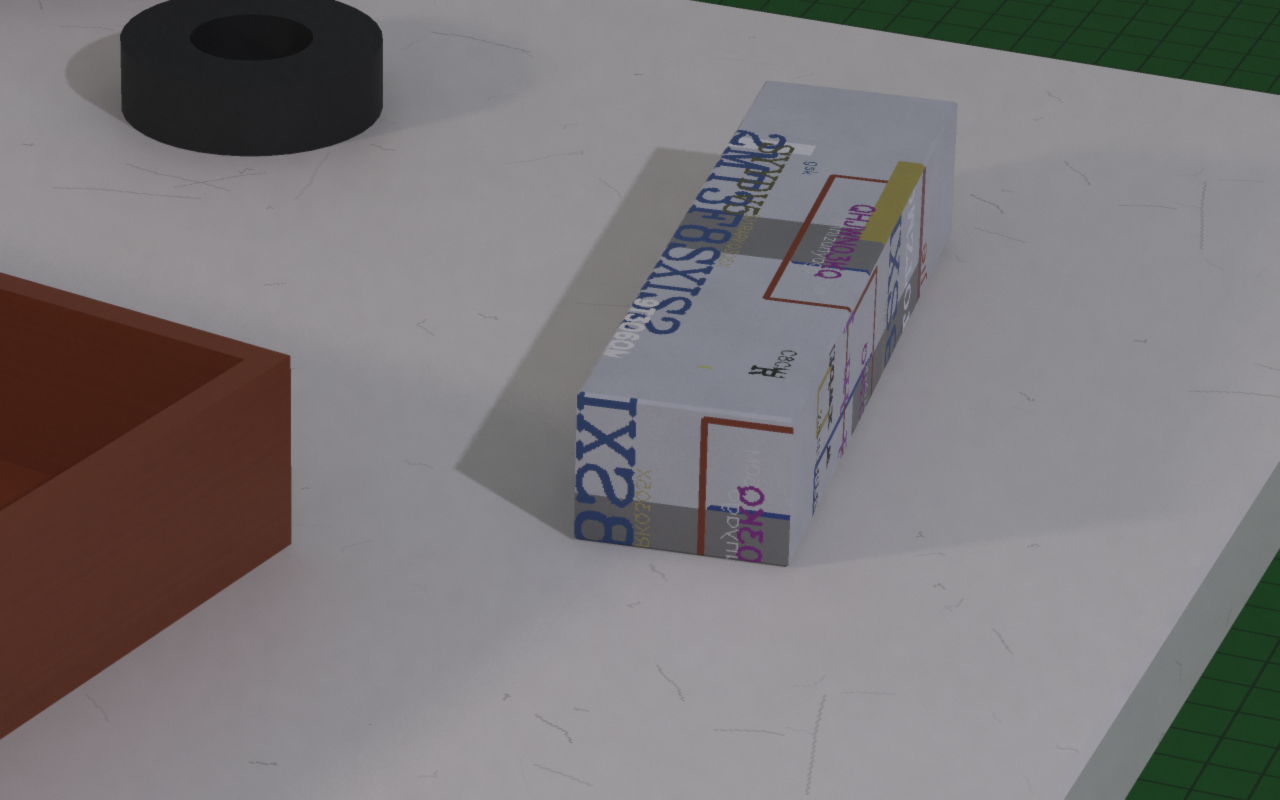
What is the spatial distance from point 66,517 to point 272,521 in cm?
8.1

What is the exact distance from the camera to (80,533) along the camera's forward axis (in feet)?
3.785

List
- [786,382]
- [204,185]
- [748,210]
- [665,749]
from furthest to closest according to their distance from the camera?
1. [204,185]
2. [748,210]
3. [786,382]
4. [665,749]

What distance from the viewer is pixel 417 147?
143.1 cm

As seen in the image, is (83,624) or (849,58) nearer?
(83,624)

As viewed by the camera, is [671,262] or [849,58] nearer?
[671,262]

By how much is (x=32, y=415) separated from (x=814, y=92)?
234 mm

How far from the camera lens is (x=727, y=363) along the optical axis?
1233mm

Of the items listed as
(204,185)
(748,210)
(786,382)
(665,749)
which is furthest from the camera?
(204,185)

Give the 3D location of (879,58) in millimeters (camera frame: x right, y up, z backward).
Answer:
(64, 91, -1492)

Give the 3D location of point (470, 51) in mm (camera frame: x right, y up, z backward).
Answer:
(-45, 93, -1490)

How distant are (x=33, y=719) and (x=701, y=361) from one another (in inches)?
6.95

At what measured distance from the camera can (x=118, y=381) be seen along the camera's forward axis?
1.228m

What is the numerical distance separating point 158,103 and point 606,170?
0.381 feet

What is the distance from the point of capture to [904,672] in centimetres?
118.1

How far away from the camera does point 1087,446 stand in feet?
4.205

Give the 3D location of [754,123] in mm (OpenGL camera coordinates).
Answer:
(28, 67, -1356)

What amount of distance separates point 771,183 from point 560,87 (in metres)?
0.158

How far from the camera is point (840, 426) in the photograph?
4.152ft

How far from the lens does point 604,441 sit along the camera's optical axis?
1.221 metres

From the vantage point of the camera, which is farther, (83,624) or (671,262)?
(671,262)

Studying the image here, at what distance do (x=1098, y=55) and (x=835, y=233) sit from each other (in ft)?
7.230

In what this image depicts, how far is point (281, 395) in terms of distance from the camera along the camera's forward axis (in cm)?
121.0
